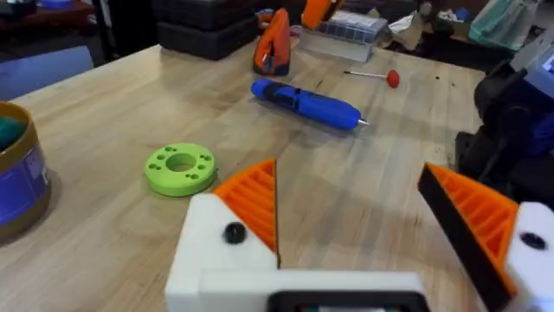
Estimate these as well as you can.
Question: For this image, is the camera closer to the blue bucket seen at 17,187 or not, when compared with the blue screwdriver seen at 308,102? Write 1 for yes and 0 for no.
Answer: 1

Question: Give me the depth of the lime-green disc seen at 180,167. Answer in m.
Answer: 0.424

Question: distance from camera to the point at 248,47? Answer in m.
Answer: 0.822

Question: Compute the depth of the point at 343,30 in camera coordinates. Answer in m.
Answer: 0.782

Question: How much distance separates the camera from the point at 53,90? Answer in m.
Answer: 0.564

Question: distance camera the point at 479,217
Answer in m.
Answer: 0.164

